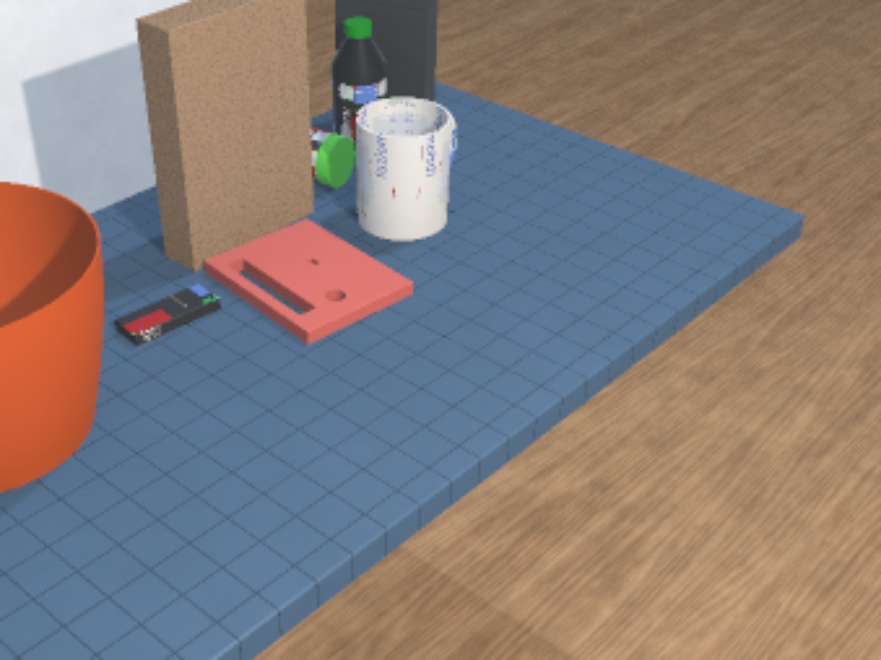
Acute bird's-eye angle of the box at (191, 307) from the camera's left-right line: 44 degrees
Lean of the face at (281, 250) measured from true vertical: 90 degrees
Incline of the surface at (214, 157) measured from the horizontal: 90 degrees
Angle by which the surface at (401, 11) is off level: 90 degrees
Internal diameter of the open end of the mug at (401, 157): 9.1 cm
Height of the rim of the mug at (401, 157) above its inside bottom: 11.0 cm
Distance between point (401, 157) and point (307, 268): 14.5 cm
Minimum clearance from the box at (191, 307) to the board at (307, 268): 2.6 cm
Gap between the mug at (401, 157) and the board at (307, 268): 4.5 cm
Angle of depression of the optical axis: 34 degrees
